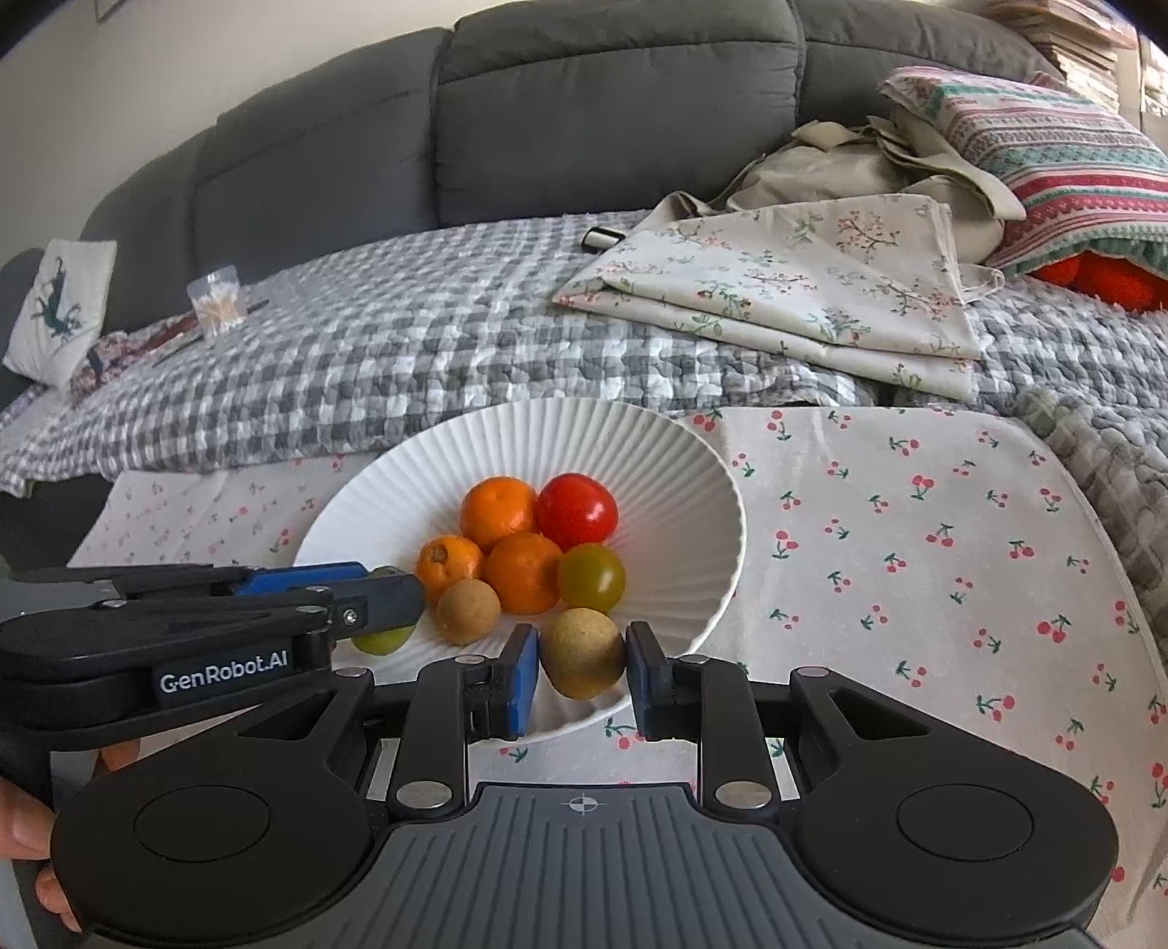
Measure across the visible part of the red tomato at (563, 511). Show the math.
Actual size: about 3.9 cm
Endpoints: (535, 517), (616, 502)
Size in the image = sqrt((616 - 535)^2 + (517 - 502)^2) = 82 px
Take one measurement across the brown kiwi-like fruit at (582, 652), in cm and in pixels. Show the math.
Actual size: about 2.3 cm
Endpoints: (582, 607), (582, 700)
Size in the image = 700 - 607 = 93 px
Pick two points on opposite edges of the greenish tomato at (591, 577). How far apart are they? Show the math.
Actual size: about 3.0 cm
Endpoints: (557, 571), (626, 583)
Size in the image = sqrt((626 - 557)^2 + (583 - 571)^2) = 70 px
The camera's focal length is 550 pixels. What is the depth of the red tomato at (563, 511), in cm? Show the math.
Depth = focal length * actual size / size in the image = 550 * 3.9 / 82 = 26.2 cm
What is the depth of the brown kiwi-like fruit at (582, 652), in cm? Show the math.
Depth = focal length * actual size / size in the image = 550 * 2.3 / 93 = 13.6 cm
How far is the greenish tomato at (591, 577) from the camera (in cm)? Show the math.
Depth = focal length * actual size / size in the image = 550 * 3.0 / 70 = 23.6 cm
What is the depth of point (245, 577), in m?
0.169
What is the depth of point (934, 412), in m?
0.284
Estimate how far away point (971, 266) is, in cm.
35.2
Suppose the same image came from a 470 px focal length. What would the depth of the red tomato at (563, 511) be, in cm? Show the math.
Depth = focal length * actual size / size in the image = 470 * 3.9 / 82 = 22.4 cm
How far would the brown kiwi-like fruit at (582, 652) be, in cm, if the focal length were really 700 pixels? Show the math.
Depth = focal length * actual size / size in the image = 700 * 2.3 / 93 = 17.3 cm
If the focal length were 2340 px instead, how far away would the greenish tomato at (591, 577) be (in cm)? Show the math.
Depth = focal length * actual size / size in the image = 2340 * 3.0 / 70 = 100.3 cm
